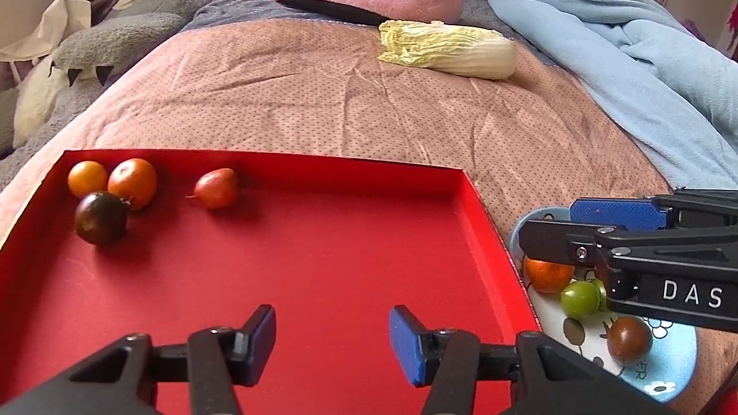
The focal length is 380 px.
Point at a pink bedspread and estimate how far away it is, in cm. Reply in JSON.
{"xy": [326, 100], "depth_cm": 41.4}
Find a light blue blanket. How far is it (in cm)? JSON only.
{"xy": [624, 38], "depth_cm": 59.1}
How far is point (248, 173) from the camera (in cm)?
28.4
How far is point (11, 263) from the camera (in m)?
0.184
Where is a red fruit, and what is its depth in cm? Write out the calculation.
Location: (216, 187)
Endpoints: (211, 171), (222, 209)
Apparent span = sqrt((222 - 211)^2 + (209 - 171)^2) = 40 px
Real span ≈ 2.8 cm
Distance from the camera = focal length * real span / apparent span = 380 * 2.8 / 40 = 26.6 cm
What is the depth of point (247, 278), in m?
0.237
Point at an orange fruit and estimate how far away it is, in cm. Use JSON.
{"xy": [547, 275], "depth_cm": 25.0}
